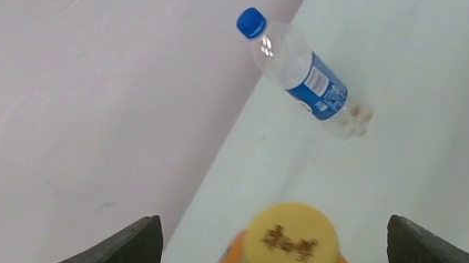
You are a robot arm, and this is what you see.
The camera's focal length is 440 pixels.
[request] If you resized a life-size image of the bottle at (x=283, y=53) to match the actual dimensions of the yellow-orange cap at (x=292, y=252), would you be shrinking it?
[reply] yes
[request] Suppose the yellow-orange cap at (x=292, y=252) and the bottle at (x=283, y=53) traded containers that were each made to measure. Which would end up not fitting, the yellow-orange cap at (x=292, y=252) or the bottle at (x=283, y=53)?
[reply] the bottle
